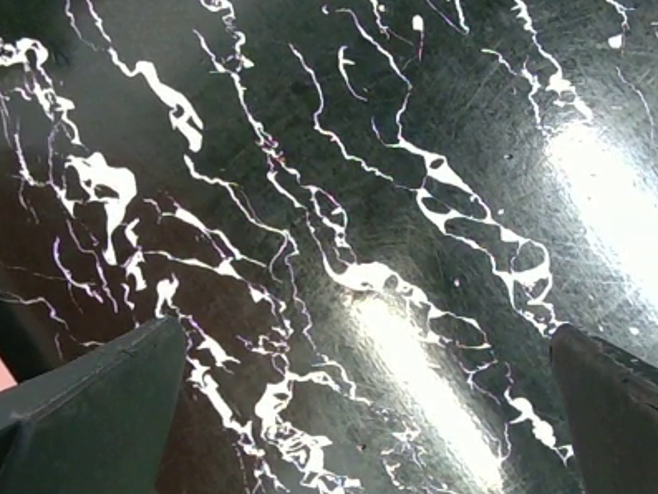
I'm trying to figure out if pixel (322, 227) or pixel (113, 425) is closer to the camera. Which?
pixel (113, 425)

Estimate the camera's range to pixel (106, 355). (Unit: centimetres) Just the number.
12.0

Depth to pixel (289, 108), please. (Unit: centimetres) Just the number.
31.5

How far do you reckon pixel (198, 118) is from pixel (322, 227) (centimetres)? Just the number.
8.2

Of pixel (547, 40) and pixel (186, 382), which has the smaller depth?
pixel (547, 40)

